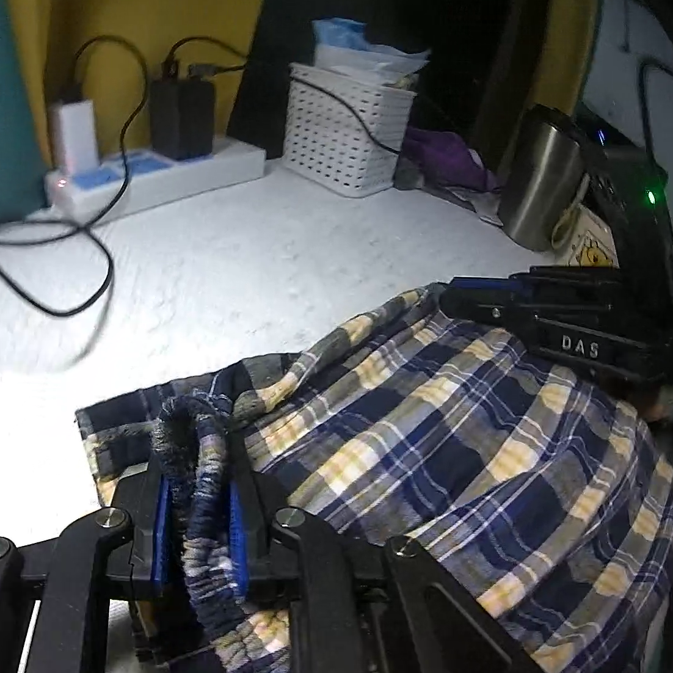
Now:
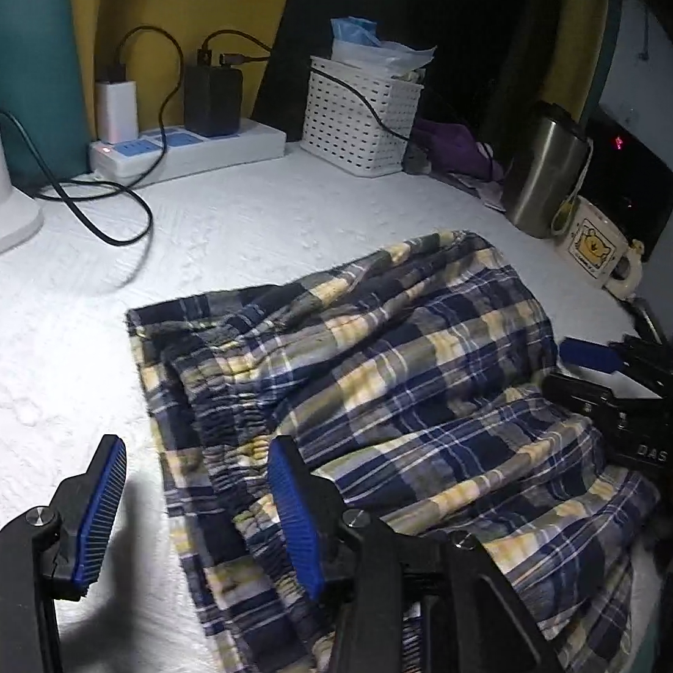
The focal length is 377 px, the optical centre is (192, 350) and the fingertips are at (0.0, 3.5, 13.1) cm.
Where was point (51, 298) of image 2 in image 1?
out of view
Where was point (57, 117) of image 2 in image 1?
[4, 149]
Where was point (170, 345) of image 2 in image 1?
[131, 454]
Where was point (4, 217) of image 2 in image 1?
out of view
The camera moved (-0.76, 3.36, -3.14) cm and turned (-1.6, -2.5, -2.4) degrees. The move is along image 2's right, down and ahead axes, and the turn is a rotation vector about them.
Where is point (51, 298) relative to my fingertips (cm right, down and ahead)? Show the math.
Same point in image 1: out of view, so can't triangulate
Depth by eye ≈ 19.5 cm
Right of the camera ≈ -7.7 cm
Down from the camera ≈ -2.8 cm
From the fingertips = (right, down, depth) - fingertips = (-7.7, -2.8, 19.5) - (0.0, 3.5, 13.1) = (-7.7, -6.3, 6.4) cm
Would closing now pinch that exact spot? no
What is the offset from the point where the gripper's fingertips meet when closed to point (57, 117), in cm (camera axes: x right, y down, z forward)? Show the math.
Same point in image 1: (4, 149)
Lens distortion: too large to triangulate
Depth by eye ≈ 23.6 cm
Right of the camera ≈ -10.4 cm
Down from the camera ≈ -18.0 cm
From the fingertips = (right, down, depth) - fingertips = (-10.4, -18.0, 23.6) - (0.0, 3.5, 13.1) = (-10.4, -21.5, 10.5) cm
Would closing now pinch that exact spot? no
